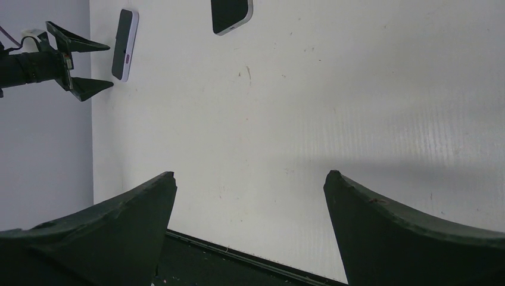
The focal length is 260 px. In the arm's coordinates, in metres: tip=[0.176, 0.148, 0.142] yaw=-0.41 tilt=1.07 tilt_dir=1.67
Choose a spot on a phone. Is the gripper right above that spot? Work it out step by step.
Phone: at (232, 11)
Spot straight below the gripper: (343, 162)
Error right in the image ≈ -0.148 m
Error up in the image ≈ 0.195 m
Image right, in the arm's axes = (cos(yaw), sin(yaw)) = (cos(-0.41), sin(-0.41)) = (0.917, -0.399)
Image up, in the arm's axes = (-sin(yaw), cos(yaw)) = (0.399, 0.917)
Move = error right × image right + error up × image up = -0.148 × (0.917, -0.399) + 0.195 × (0.399, 0.917) = (-0.058, 0.238) m
Target = tip + move = (0.176, 0.148) + (-0.058, 0.238) = (0.118, 0.386) m
Length of the move = √((-0.058)² + 0.238²) = 0.245 m
Lined up (within 0.02 m)? 0.245 ≥ 0.02, so no
